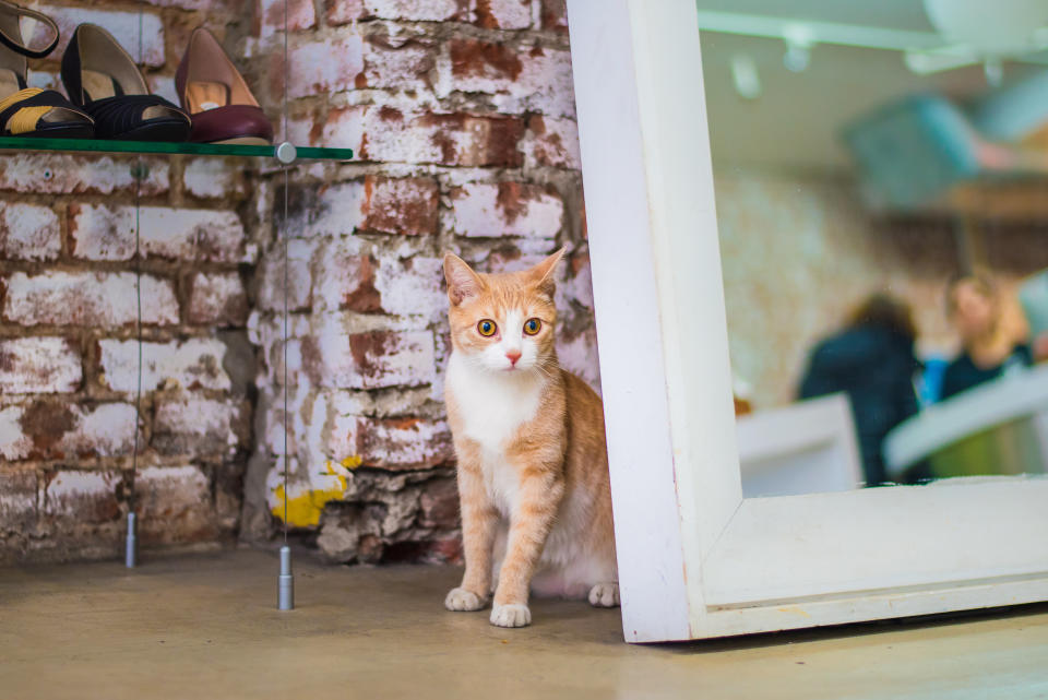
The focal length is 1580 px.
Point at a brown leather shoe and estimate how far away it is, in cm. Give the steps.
Position in the image: (218, 96)
Endpoints: (189, 37), (247, 143)
Apparent size = sqrt((247 - 189)^2 + (143 - 37)^2) = 121 px
Physical size ≈ 11.9 cm
Distance from the camera = focal length * physical size / apparent size = 1580 * 11.9 / 121 = 155.4 cm
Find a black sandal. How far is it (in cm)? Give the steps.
Position in the image: (117, 91)
Endpoints: (69, 44), (185, 140)
Apparent size = sqrt((185 - 69)^2 + (140 - 44)^2) = 151 px
Physical size ≈ 14.5 cm
Distance from the camera = focal length * physical size / apparent size = 1580 * 14.5 / 151 = 151.7 cm
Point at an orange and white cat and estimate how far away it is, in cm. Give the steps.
Position in the image: (523, 449)
Endpoints: (497, 275), (530, 623)
Apparent size = sqrt((530 - 497)^2 + (623 - 275)^2) = 350 px
Physical size ≈ 31.3 cm
Distance from the camera = focal length * physical size / apparent size = 1580 * 31.3 / 350 = 141.3 cm
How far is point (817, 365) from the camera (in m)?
1.341
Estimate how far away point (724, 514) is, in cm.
127.4
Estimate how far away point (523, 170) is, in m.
1.637
